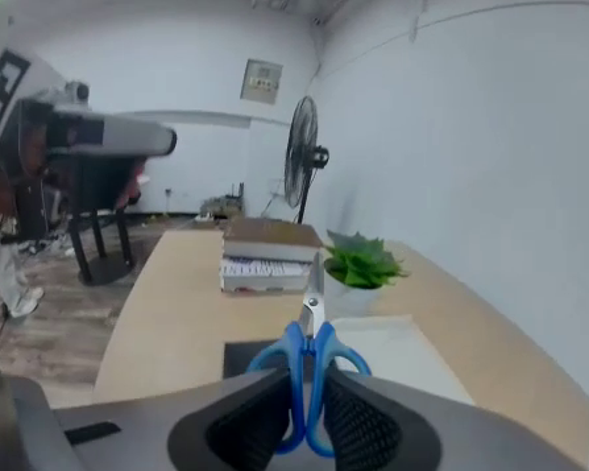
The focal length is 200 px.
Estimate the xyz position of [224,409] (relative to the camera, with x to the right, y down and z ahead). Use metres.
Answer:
(-0.026, 0.061, 0.053)

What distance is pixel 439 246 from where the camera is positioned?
82.1 centimetres

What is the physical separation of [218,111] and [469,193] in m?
2.619

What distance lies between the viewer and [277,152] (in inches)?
104.28

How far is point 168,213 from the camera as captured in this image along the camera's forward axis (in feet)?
8.443

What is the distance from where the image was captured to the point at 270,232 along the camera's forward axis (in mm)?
469

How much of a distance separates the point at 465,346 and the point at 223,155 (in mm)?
2850

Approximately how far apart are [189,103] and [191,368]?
2.817 m

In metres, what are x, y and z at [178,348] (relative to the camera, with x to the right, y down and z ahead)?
(-0.164, 0.150, 0.227)

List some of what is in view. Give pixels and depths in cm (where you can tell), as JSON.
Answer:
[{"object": "small green plant", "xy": [360, 263], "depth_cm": 29.6}, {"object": "open dark box", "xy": [240, 356]}]

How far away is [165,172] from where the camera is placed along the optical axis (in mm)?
2360

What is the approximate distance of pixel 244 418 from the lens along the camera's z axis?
0.055 meters

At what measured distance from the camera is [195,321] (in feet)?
0.920

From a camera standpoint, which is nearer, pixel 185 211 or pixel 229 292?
pixel 229 292

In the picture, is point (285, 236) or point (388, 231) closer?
point (285, 236)

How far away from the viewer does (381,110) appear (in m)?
1.241

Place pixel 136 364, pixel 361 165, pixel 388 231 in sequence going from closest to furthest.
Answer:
pixel 136 364 → pixel 388 231 → pixel 361 165

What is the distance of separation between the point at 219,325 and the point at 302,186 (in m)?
1.333
